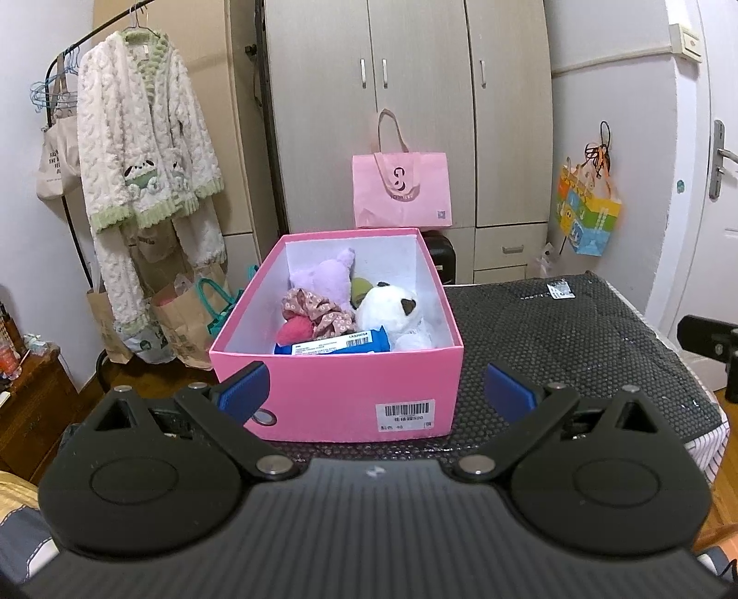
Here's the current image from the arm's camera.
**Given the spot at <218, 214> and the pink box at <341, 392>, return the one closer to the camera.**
the pink box at <341, 392>

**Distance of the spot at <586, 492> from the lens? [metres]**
approximately 0.043 metres

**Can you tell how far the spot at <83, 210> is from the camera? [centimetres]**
approximately 105.2 centimetres

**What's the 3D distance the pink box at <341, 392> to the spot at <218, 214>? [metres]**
approximately 1.223 metres

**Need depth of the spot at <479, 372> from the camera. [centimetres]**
approximately 37.4 centimetres

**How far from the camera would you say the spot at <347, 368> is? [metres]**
approximately 0.250 metres

